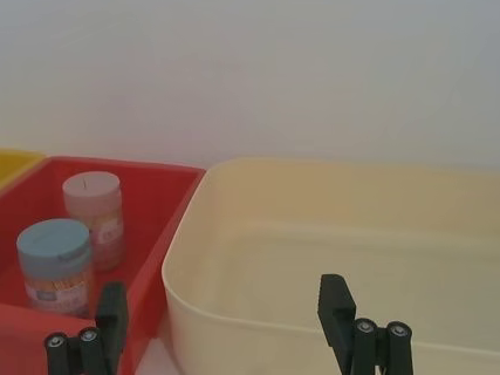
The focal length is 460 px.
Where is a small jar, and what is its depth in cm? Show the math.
Position in the image: (54, 249)
Edges: (22, 270), (91, 267)
Span in pixels = √((91 - 22)² + (270 - 267)²) = 69 px
Actual span ≈ 4.4 cm
Depth = focal length × actual span / span in pixels = 460 × 4.4 / 69 = 29.3 cm
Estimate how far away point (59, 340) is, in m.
0.144
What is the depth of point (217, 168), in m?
0.417
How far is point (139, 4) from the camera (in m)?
0.447
